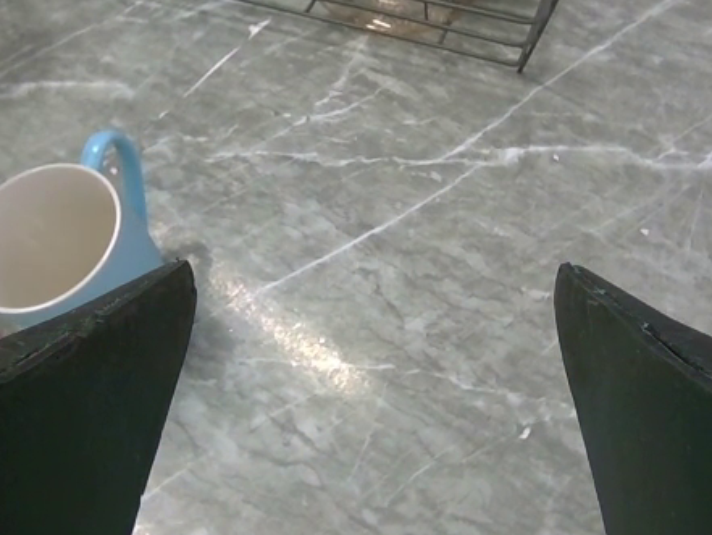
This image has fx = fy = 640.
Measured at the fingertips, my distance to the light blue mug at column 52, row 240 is 277 mm.
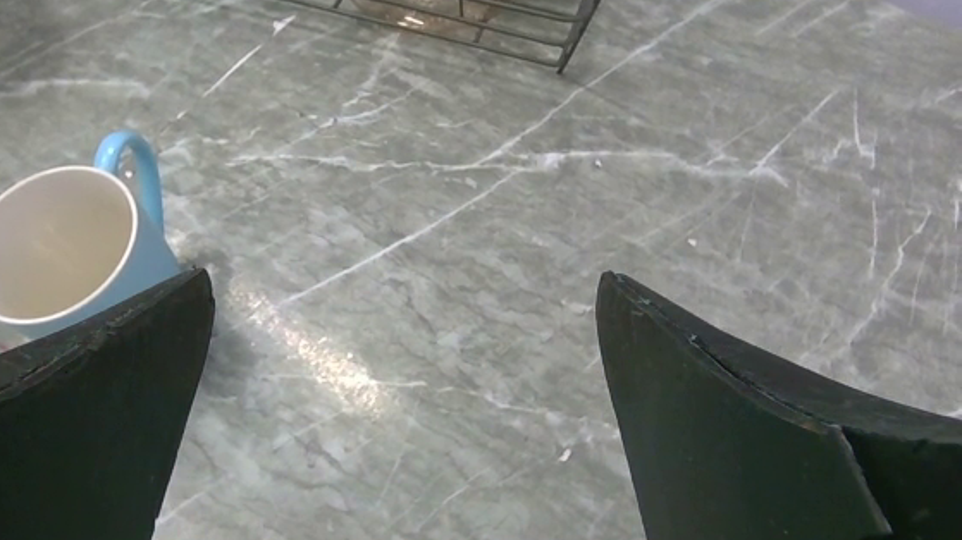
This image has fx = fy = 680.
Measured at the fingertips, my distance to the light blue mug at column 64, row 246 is 277 mm.
